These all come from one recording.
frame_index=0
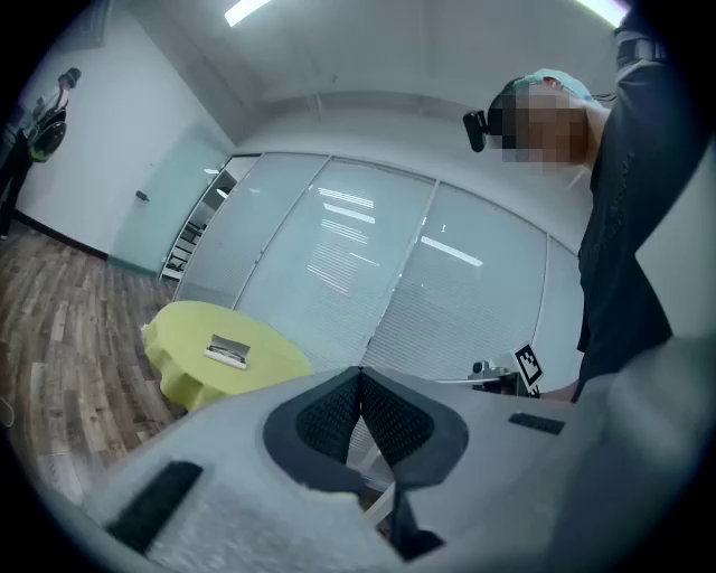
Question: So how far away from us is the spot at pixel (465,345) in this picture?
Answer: Its depth is about 0.94 m.

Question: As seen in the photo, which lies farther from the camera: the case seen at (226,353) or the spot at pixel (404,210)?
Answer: The spot at pixel (404,210) is the farther one.

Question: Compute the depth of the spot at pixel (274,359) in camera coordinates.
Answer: I'd say 0.73 m.

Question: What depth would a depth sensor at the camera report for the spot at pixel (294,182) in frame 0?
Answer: The spot at pixel (294,182) in frame 0 sits about 1.49 m away.

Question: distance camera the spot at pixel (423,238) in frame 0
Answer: Close to 1.16 m.

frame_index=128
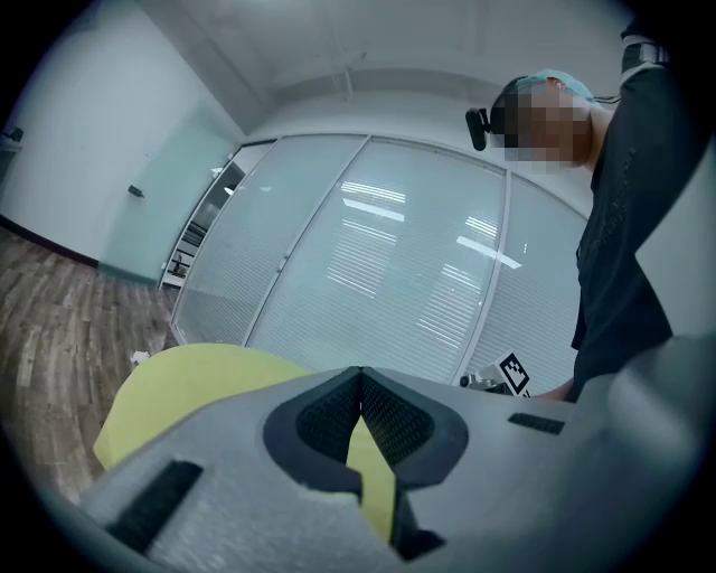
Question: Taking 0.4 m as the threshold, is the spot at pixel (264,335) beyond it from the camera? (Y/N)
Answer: Y

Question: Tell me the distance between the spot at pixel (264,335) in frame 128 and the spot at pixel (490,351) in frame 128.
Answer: Estimated: 1.20 m.

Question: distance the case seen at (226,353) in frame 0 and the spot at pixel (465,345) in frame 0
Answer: About 1.27 m, straight-line.

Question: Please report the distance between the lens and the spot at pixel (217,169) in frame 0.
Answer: Roughly 1.91 m from the viewpoint.

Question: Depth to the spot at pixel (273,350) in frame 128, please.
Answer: Its depth is about 0.86 m.

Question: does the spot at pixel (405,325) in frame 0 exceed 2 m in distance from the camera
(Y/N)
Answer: N

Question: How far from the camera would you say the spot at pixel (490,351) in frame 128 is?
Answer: Roughly 0.65 m.

